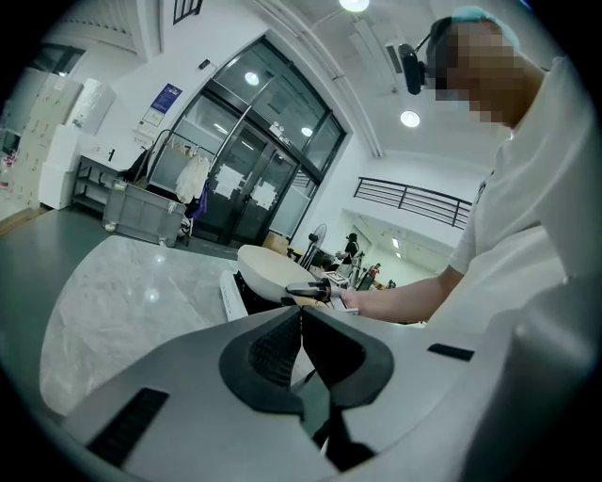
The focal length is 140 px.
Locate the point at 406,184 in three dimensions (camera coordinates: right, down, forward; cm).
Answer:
(283.4, -155.1, 324.0)

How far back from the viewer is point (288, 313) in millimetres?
95

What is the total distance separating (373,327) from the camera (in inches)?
2.89

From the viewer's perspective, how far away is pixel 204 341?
0.179ft

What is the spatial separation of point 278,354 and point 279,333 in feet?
0.046

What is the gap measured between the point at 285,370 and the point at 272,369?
0.019 metres

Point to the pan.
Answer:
[267, 267]

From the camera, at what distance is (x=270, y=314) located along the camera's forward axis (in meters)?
0.092

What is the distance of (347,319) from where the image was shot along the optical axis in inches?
3.34

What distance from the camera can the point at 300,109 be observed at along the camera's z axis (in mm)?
2983

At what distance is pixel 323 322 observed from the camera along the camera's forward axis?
82 mm

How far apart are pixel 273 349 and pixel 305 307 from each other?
0.040 m

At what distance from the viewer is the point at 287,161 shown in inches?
135.30

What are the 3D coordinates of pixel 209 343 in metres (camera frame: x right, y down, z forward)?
(-0.046, 0.050, 0.054)

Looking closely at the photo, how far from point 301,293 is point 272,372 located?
25.6cm
